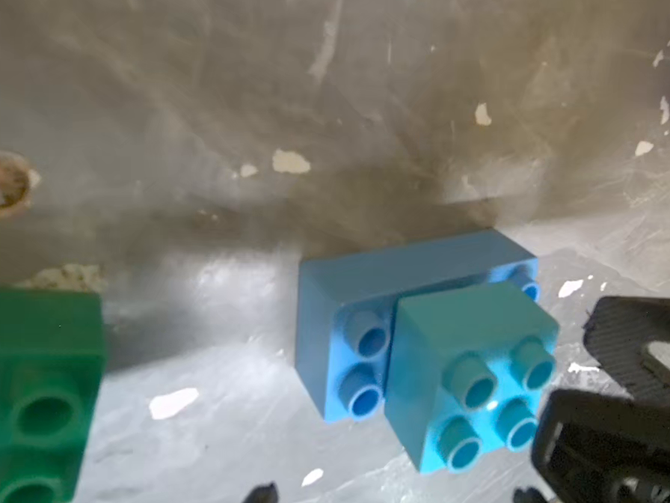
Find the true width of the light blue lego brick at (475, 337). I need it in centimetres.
Just about 3.5 cm.
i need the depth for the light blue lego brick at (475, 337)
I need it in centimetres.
It's roughly 10.7 cm from the lens.
